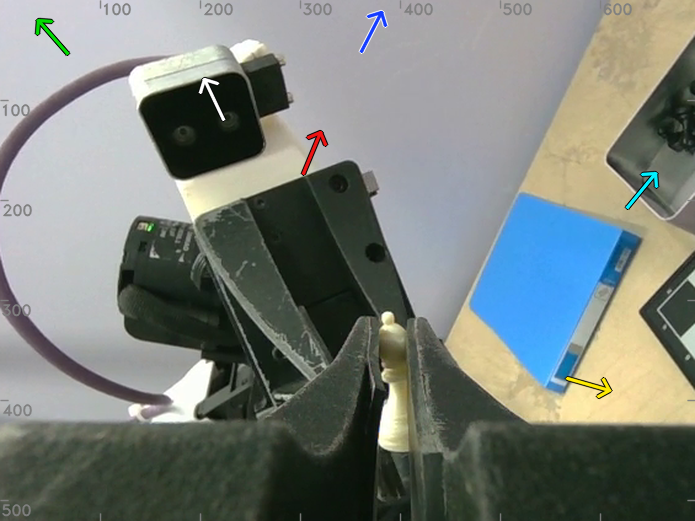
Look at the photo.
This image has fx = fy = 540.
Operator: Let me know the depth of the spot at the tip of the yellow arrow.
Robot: About 42.6 cm from the camera.
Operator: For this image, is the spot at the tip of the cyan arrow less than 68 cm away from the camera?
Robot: yes
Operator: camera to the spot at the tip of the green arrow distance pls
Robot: About 56.2 cm.
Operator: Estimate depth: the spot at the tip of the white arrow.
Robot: Roughly 20.1 cm from the viewpoint.
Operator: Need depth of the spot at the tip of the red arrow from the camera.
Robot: Roughly 63.3 cm from the viewpoint.
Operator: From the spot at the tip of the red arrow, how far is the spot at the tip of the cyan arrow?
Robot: Estimated: 36.1 cm.
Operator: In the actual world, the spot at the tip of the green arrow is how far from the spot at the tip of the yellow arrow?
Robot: About 64.3 cm apart.
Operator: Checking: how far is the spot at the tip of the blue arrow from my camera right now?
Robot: Its depth is about 60.0 cm.
